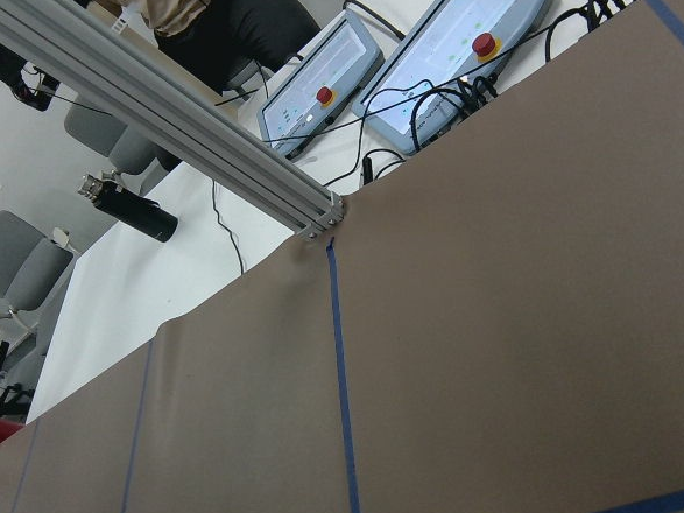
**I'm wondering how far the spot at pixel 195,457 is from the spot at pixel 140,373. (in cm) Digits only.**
25

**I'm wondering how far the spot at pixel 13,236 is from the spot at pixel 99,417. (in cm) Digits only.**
225

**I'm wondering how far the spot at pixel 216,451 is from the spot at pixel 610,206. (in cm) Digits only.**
49

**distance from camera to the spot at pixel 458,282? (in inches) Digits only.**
19

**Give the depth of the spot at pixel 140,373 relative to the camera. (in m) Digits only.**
0.85

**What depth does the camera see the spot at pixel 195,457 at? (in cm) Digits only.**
65

